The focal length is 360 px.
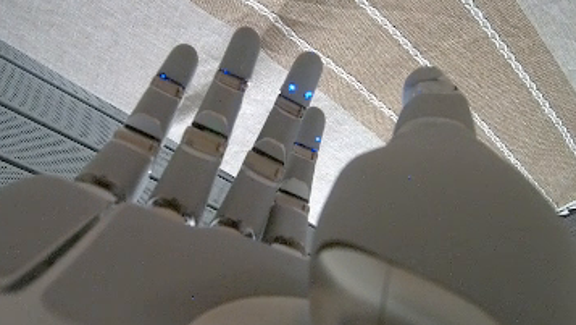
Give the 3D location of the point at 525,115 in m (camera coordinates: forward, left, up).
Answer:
(0.754, -0.493, 0.092)

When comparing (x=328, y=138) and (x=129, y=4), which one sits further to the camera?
(x=328, y=138)

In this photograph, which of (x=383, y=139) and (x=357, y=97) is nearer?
(x=357, y=97)

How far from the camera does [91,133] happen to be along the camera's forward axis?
148.3 cm

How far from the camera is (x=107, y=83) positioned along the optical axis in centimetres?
64.7

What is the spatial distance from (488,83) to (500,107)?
7.5cm

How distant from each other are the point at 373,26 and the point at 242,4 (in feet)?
0.724

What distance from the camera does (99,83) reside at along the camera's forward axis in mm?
646

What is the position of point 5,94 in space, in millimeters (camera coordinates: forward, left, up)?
(1299, 1051, 235)

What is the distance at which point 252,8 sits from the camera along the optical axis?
0.569 m

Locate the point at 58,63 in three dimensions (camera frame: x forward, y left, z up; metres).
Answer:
(0.615, 0.404, 0.161)

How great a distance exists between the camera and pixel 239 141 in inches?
29.60

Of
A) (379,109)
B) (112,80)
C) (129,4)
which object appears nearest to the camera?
(129,4)

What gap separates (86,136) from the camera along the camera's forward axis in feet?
4.788

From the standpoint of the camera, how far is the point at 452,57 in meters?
0.649

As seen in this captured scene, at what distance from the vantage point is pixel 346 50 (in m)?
0.623

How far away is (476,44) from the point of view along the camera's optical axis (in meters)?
0.635

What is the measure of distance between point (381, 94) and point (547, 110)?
36.0 cm

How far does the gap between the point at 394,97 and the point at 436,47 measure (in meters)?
0.112

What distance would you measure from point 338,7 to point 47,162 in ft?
4.015

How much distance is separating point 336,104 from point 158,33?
347mm

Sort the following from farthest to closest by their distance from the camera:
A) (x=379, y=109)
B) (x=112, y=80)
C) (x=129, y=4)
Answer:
(x=379, y=109)
(x=112, y=80)
(x=129, y=4)
